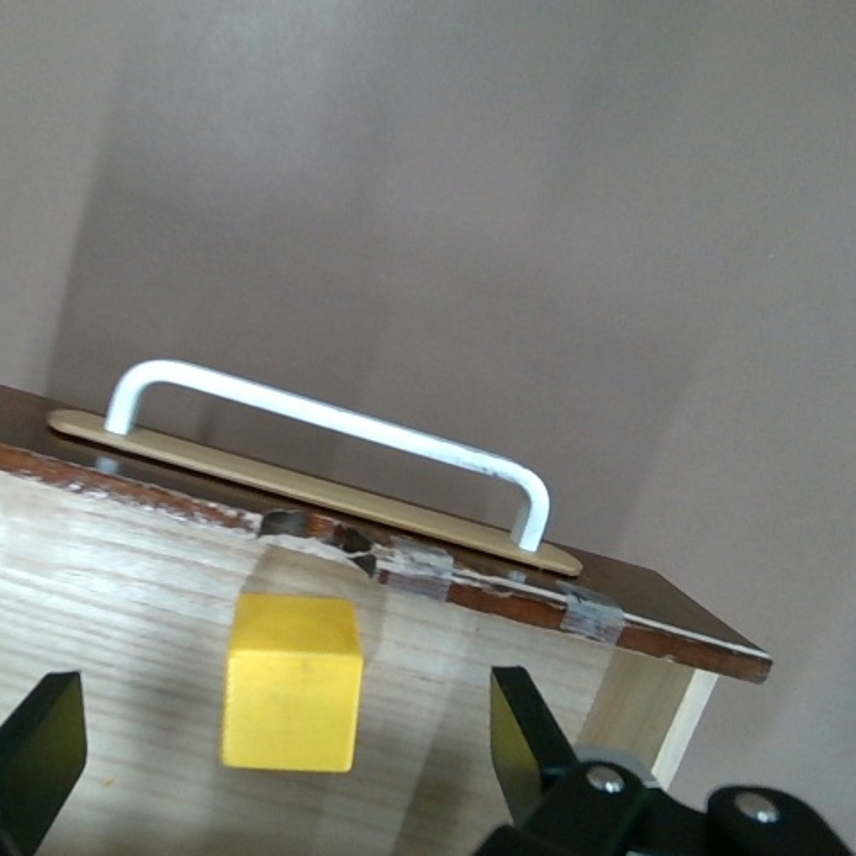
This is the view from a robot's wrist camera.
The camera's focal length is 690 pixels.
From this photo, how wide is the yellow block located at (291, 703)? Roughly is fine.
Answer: 0.05m
